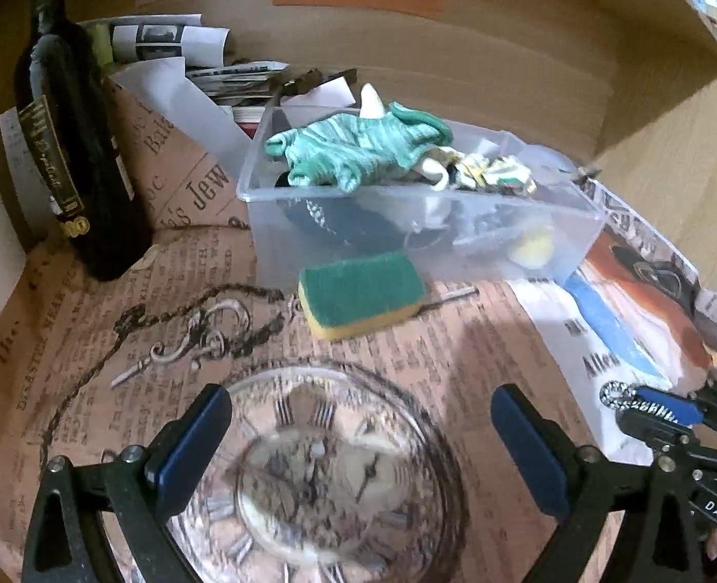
the depth at the green-and-yellow sponge in millimeters? (Use 'skip' if it's out of view.)
163
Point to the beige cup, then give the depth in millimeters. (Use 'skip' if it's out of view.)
skip
the depth at the point at (399,333) in millimeters?
183
Where in the image can you see a crumpled patterned cloth? (Use 'skip' if it's out of view.)
(496,171)
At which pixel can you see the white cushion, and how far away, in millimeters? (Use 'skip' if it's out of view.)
skip
Give a pixel on a green knit glove, and its distance along the optical axis in millimeters. (Use 'skip' if it's out of view.)
(357,151), 148 millimetres
